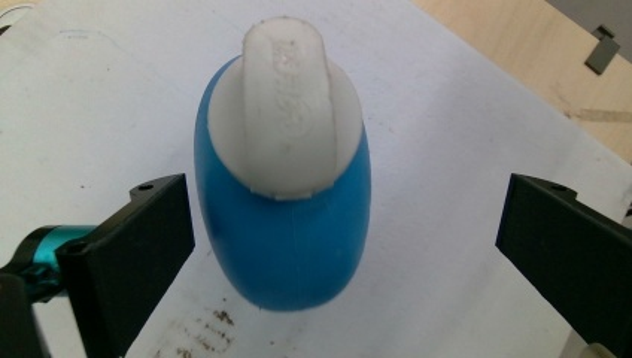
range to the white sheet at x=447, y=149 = 27.8 centimetres
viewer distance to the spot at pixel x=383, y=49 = 28.8 centimetres
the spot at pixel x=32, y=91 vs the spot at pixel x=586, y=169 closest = the spot at pixel x=32, y=91
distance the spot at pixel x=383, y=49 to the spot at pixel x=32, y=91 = 28.4 centimetres
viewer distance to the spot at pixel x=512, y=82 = 29.8 centimetres
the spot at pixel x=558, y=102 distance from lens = 32.5 centimetres
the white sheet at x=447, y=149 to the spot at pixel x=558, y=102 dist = 14.9 centimetres
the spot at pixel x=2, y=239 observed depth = 22.6 centimetres
